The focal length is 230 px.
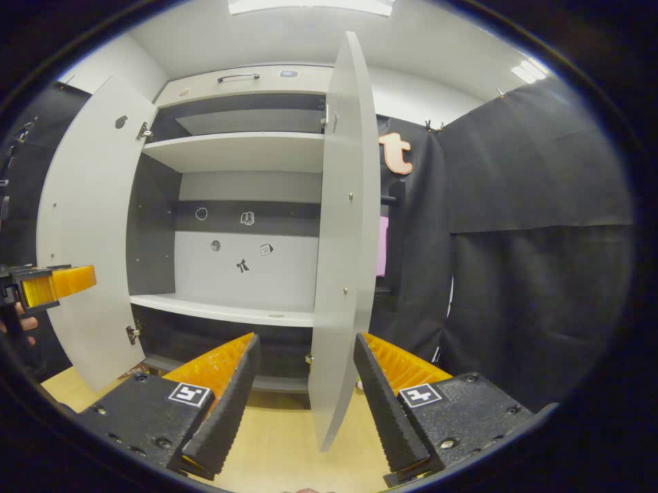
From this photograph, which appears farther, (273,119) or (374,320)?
(374,320)

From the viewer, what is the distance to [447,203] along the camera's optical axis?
41.08 inches

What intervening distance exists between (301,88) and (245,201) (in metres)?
0.437

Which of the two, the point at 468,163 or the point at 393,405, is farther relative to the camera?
the point at 468,163

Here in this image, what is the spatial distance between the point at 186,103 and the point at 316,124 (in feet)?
1.326

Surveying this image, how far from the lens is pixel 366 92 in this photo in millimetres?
170

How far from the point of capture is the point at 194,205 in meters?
0.640

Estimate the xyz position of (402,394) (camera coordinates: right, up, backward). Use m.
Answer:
(0.032, -0.066, -0.065)

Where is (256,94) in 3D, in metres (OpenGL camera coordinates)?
(-0.169, 0.448, -0.411)

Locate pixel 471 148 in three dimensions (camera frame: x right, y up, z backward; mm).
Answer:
(747, 565, -849)

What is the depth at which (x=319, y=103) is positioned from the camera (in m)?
0.477

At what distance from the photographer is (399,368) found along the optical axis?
0.095 metres

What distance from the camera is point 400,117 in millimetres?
1057

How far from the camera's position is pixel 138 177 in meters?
0.385

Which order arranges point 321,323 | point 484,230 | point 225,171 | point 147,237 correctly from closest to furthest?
point 321,323
point 147,237
point 225,171
point 484,230

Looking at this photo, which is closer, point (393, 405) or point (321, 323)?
point (393, 405)

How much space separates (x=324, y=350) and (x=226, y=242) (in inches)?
21.35

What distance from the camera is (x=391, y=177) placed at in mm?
1011

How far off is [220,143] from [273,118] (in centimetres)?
22.5

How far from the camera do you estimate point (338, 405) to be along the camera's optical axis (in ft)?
0.558

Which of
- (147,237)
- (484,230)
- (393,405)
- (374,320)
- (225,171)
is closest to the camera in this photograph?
(393,405)

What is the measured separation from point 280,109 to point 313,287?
2.087 feet

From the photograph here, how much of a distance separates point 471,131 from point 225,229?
4.174ft
